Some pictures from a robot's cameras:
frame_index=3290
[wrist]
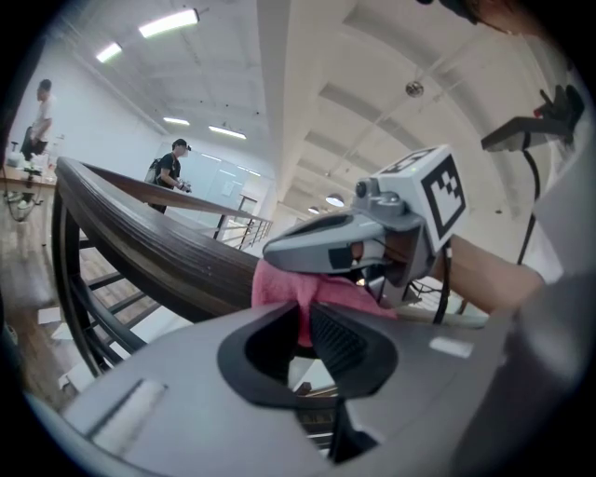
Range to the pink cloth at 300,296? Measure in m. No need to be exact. 0.1 metres
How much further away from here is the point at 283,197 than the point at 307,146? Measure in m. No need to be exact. 3.3 metres
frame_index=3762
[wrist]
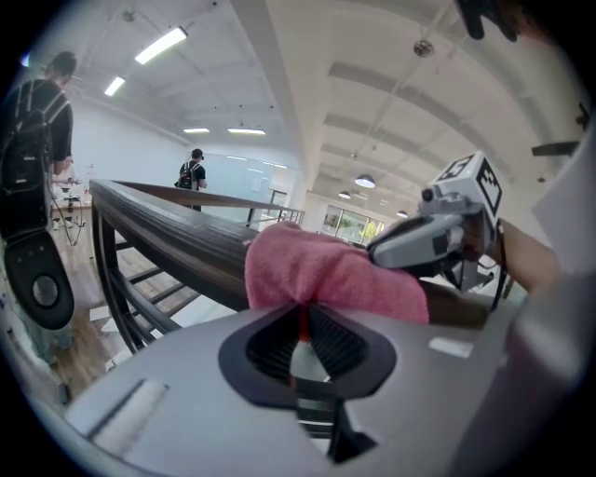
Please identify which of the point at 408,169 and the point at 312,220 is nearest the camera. The point at 408,169
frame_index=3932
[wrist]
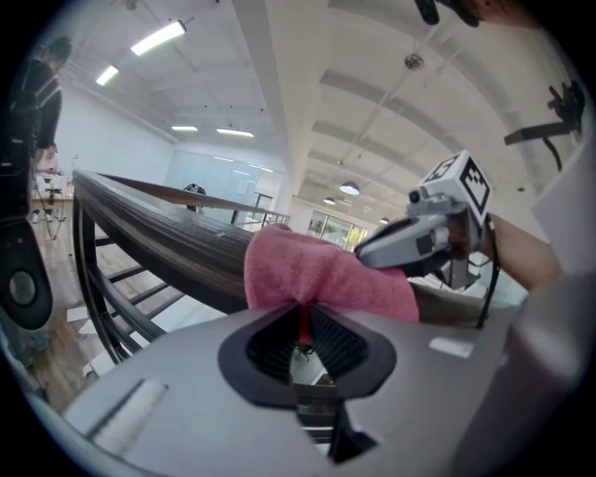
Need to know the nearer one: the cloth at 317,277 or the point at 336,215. The cloth at 317,277
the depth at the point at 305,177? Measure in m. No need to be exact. 6.5 metres
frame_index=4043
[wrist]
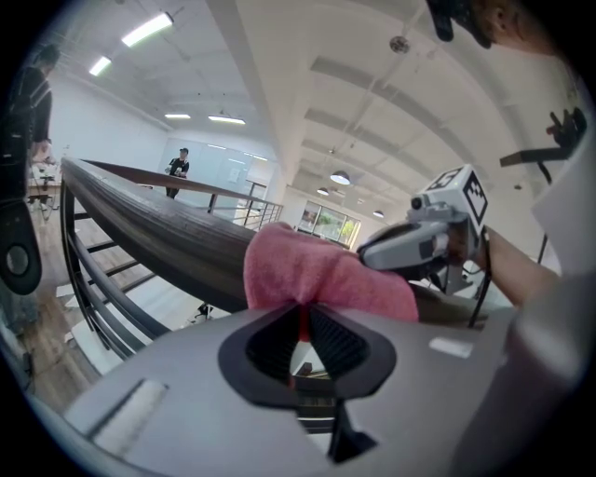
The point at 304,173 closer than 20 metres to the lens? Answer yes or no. Yes
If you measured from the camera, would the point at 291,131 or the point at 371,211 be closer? The point at 291,131
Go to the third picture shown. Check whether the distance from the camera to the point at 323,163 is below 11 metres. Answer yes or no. Yes
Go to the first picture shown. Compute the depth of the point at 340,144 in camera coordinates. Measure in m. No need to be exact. 3.4 metres
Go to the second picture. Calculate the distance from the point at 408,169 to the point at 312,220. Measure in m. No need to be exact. 4.5 metres
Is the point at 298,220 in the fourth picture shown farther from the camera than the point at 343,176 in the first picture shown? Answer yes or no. Yes
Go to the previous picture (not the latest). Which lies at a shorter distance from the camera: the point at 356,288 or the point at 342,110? The point at 356,288
